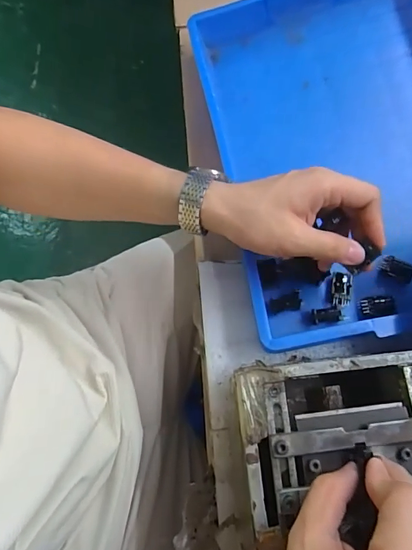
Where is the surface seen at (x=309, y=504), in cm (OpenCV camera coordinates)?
(6.2, 13.6, 23.7)

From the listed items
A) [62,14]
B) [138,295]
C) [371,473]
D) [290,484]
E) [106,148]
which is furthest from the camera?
[62,14]

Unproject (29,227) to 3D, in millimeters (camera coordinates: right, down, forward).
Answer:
(-562, -155, 1312)

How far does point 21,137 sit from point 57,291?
0.616 ft

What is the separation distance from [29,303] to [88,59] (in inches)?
64.88

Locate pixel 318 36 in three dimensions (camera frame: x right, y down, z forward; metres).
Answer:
(0.139, -0.295, 0.459)

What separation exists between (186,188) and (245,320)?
147mm

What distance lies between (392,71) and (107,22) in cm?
162.8

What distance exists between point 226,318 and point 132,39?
1702mm

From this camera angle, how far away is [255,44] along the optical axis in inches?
19.02

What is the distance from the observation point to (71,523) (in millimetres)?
355

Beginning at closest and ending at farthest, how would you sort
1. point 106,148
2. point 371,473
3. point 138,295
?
point 371,473, point 106,148, point 138,295

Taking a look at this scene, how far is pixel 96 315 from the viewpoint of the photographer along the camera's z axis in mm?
454

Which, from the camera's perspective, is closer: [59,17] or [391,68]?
[391,68]

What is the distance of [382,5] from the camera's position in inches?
17.21

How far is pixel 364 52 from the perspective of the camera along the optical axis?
443 millimetres

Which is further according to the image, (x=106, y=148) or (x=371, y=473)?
(x=106, y=148)

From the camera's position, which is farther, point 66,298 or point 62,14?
point 62,14

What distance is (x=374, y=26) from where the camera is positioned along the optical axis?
1.443 feet

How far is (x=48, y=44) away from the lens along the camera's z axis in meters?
1.66

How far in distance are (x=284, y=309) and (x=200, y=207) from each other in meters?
0.14

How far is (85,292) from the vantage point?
1.557 ft

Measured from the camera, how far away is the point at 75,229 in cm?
130.5
